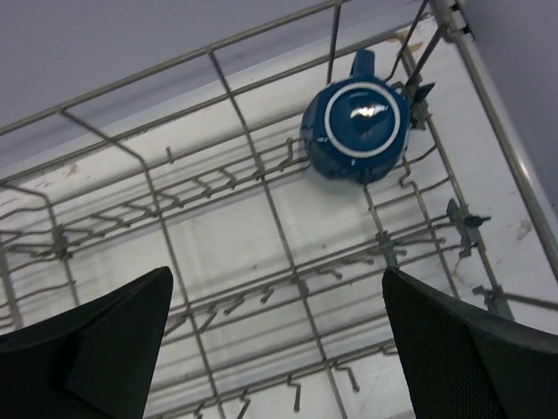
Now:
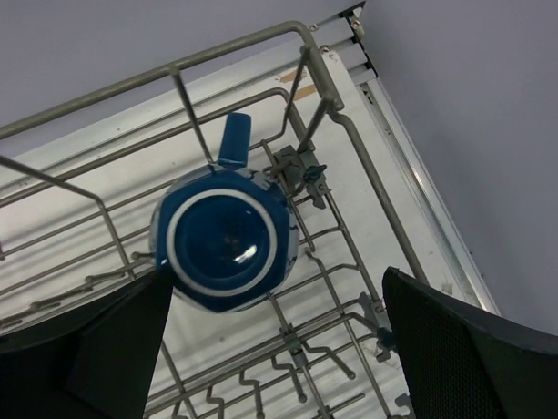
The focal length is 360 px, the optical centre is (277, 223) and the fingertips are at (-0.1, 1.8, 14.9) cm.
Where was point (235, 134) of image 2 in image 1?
[363, 60]
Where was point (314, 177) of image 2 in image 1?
[422, 94]
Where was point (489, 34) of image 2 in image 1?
out of view
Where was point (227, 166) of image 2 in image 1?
[363, 74]
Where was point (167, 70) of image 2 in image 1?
[332, 3]
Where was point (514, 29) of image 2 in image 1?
out of view
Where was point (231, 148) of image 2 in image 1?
[361, 68]
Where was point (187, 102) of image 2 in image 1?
[335, 33]
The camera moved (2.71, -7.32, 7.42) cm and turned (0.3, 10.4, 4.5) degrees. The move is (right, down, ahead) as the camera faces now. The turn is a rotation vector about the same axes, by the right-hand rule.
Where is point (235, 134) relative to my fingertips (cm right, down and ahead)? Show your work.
Match in image 1: (363, 60)
Lens distortion: small
Without the rotation = (363, 60) rotated by (-0.3, -10.4, -4.5) degrees = (284, 62)
Parallax in y = 62 - 134 = -72 px
Pixels from centre = 62 - 223 = -161 px
Depth = (focal length * move down - pixels from centre * move ahead) / parallax = (360 * (-7.32) - (-161) * 7.42) / (-72) = (-2635.2 - (-1194.62)) / (-72) = -1440.58 / (-72) = 20.0 cm
Right of the camera = (x - centre x) * depth / focal length = (235 - 277) * 20.0 / 360 = -2.3 cm
Down from the camera = (y - centre y) * depth / focal length = (134 - 223) * 20.0 / 360 = -4.9 cm
Offset = (right, down, depth) - fingertips = (-2.3, -4.9, 20.0) - (-0.1, 1.8, 14.9) = (-2.2, -6.7, 5.1) cm
Would the fingertips close on that exact spot? no
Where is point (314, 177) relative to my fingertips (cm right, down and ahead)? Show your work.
Match in image 1: (422, 94)
Lens distortion: small
Without the rotation = (422, 94) rotated by (-0.3, -10.4, -4.5) degrees = (341, 95)
Parallax in y = 95 - 177 = -82 px
Pixels from centre = 95 - 223 = -128 px
Depth = (focal length * move down - pixels from centre * move ahead) / parallax = (360 * (-7.32) - (-128) * 7.42) / (-82) = (-2635.2 - (-949.76)) / (-82) = -1685.44 / (-82) = 20.6 cm
Right of the camera = (x - centre x) * depth / focal length = (314 - 277) * 20.6 / 360 = 2.1 cm
Down from the camera = (y - centre y) * depth / focal length = (177 - 223) * 20.6 / 360 = -2.6 cm
Offset = (right, down, depth) - fingertips = (2.1, -2.6, 20.6) - (-0.1, 1.8, 14.9) = (2.2, -4.4, 5.7) cm
Would the fingertips close on that exact spot? no
